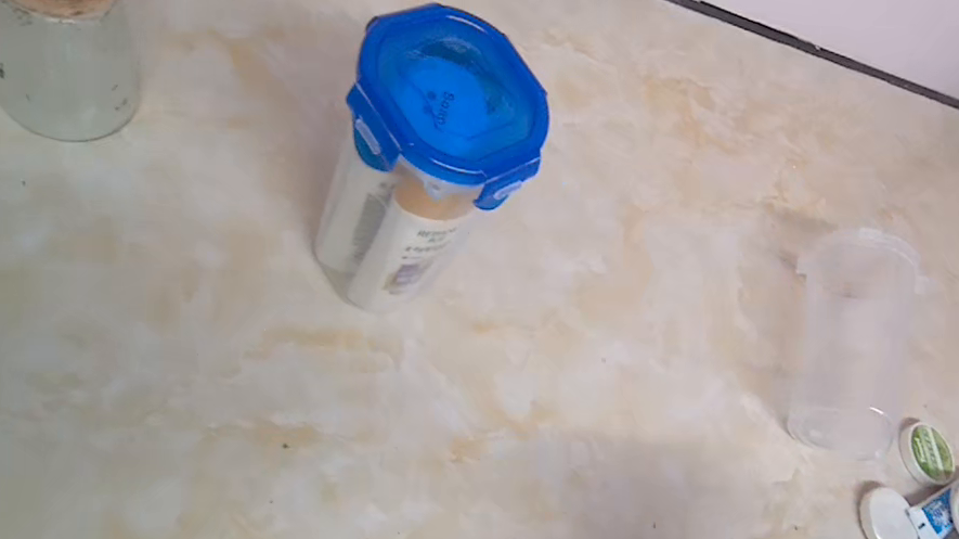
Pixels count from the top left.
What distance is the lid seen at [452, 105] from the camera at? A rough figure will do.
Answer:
Around 31 cm.
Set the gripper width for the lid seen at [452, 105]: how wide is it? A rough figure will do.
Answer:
Around 8 cm.
